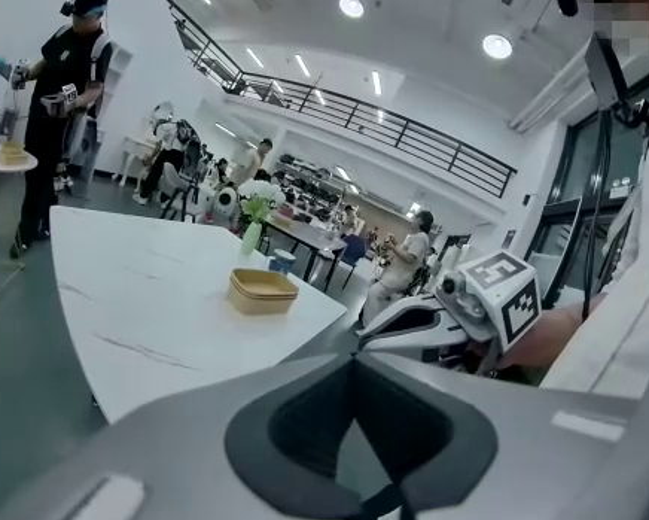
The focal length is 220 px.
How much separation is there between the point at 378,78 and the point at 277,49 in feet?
8.62

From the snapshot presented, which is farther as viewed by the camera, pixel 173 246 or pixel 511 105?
pixel 511 105

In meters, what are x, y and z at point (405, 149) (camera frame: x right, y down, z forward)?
(1.670, -2.334, 4.204)

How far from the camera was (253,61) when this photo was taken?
4.62 m

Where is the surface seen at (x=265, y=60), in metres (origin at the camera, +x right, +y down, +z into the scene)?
(-1.674, -5.026, 4.524)

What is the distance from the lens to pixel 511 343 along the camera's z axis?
172mm

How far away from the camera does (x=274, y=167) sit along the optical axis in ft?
15.49

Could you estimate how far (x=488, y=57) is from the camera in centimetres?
250.5

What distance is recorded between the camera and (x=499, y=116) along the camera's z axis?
3.48 metres

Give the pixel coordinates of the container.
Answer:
(262, 291)

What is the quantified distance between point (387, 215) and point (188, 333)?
16.500ft

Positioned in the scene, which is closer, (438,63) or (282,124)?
(438,63)

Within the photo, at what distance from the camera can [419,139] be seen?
405.9cm

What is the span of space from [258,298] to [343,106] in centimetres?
532.1

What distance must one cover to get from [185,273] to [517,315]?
2.139ft

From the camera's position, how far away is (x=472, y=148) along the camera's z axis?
3.71m

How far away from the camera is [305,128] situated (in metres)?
4.49
